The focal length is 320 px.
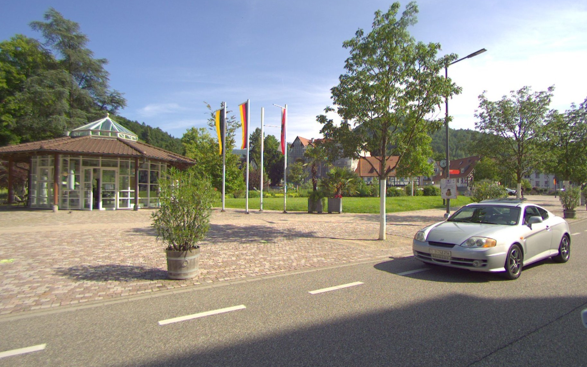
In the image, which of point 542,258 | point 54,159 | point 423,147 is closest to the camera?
point 542,258

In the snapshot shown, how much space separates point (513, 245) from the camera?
5710 millimetres

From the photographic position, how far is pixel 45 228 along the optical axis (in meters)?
10.5

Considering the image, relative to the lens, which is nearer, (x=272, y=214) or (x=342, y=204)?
(x=272, y=214)

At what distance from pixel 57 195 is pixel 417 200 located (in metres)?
25.9

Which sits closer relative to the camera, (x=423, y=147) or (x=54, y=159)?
(x=54, y=159)

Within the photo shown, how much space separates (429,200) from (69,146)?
26.8m

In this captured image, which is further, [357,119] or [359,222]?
[359,222]

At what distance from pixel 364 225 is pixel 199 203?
870 cm

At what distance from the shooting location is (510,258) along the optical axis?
5.71 meters

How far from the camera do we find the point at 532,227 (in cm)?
623

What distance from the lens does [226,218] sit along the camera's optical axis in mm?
14154

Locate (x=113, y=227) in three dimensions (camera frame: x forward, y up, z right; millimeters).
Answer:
(11003, -1479, -6304)

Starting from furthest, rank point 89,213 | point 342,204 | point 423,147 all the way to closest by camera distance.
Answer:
point 423,147 > point 342,204 > point 89,213

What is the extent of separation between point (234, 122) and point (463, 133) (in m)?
19.9

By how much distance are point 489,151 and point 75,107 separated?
38179mm

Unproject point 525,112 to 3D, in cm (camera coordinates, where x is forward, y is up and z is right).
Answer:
(1535, 326, 1113)

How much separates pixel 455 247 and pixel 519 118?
580 inches

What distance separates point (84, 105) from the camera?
118ft

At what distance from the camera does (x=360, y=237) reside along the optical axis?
10.1 metres

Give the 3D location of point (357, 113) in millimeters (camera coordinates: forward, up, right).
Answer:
(10604, 2226, 2143)

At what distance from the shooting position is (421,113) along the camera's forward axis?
30.7 ft

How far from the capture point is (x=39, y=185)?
76.3ft
